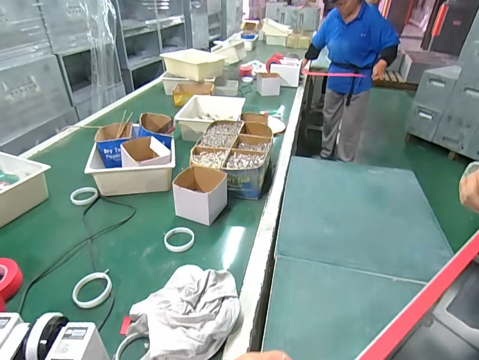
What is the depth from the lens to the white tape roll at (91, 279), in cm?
72.3
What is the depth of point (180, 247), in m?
0.87
